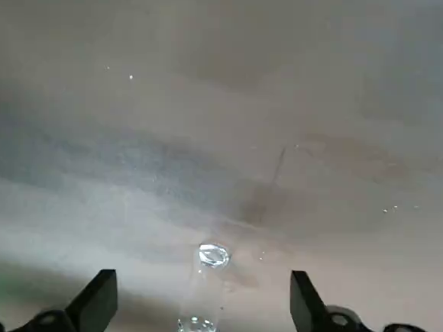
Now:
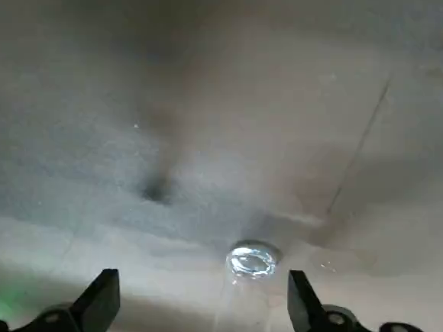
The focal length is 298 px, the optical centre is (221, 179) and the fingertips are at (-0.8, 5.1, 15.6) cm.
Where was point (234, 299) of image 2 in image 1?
[198, 286]
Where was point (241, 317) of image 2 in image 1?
[205, 302]
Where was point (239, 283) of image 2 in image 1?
[203, 272]
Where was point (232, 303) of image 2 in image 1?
[197, 289]
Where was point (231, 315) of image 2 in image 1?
[198, 300]
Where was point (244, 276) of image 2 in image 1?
[206, 266]
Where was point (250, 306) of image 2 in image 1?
[211, 292]
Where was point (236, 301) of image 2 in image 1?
[200, 287]
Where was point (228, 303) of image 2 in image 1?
[194, 289]
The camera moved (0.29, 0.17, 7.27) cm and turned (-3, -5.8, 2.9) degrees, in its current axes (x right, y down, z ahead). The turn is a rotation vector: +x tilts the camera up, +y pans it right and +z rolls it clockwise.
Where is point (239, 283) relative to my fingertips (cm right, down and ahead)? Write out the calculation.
Same point in image 1: (203, 272)
Lens distortion: small
Without the rotation = (203, 272) rotated by (3, 5.8, -2.9) degrees = (237, 255)
Disparity in y = 255 - 283 = -28 px
Pixels from centre = 255 - 179 = 76 px
Depth = (focal length * move down - pixels from centre * move ahead) / disparity = (298 * 0.17 - 76 * 7.27) / (-28) = (50.66 - 552.52) / (-28) = -501.86 / (-28) = 17.9 cm
Right of the camera = (x - centre x) * depth / focal length = (239 - 221) * 17.9 / 298 = 1.1 cm
Down from the camera = (y - centre y) * depth / focal length = (283 - 179) * 17.9 / 298 = 6.2 cm
Offset = (right, down, depth) - fingertips = (1.1, 6.2, 17.9) - (-0.8, 5.1, 15.6) = (1.9, 1.1, 2.3) cm
Would closing now pinch that exact spot? no
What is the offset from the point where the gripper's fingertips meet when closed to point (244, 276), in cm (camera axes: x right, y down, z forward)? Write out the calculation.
Same point in image 1: (206, 266)
Lens distortion: small
Without the rotation = (206, 266) rotated by (3, 5.8, -2.9) degrees = (240, 249)
Disparity in y = 249 - 276 = -27 px
Pixels from centre = 249 - 179 = 70 px
Depth = (focal length * move down - pixels from centre * move ahead) / disparity = (298 * 0.17 - 70 * 7.27) / (-27) = (50.66 - 508.9) / (-27) = -458.24 / (-27) = 17.0 cm
Right of the camera = (x - centre x) * depth / focal length = (244 - 221) * 17.0 / 298 = 1.3 cm
Down from the camera = (y - centre y) * depth / focal length = (276 - 179) * 17.0 / 298 = 5.5 cm
Offset = (right, down, depth) - fingertips = (1.3, 5.5, 17.0) - (-0.8, 5.1, 15.6) = (2.1, 0.4, 1.4) cm
Would closing now pinch that exact spot? maybe
